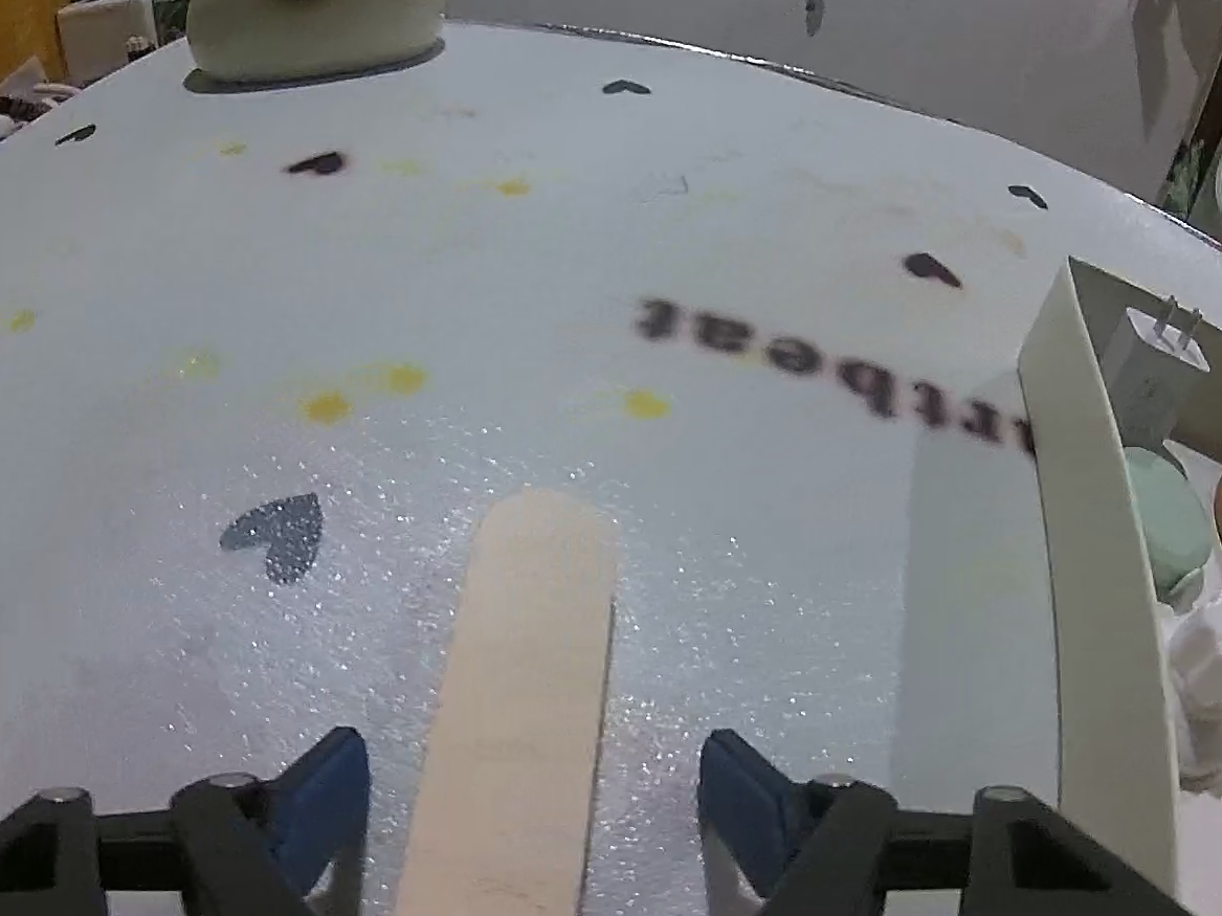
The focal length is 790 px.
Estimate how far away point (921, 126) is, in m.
0.41
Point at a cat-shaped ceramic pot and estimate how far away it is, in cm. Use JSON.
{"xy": [315, 3], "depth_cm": 37.3}
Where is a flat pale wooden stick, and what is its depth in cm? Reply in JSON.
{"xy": [521, 721], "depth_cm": 15.7}
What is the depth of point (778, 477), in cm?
21.7
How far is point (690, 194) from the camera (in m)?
0.32
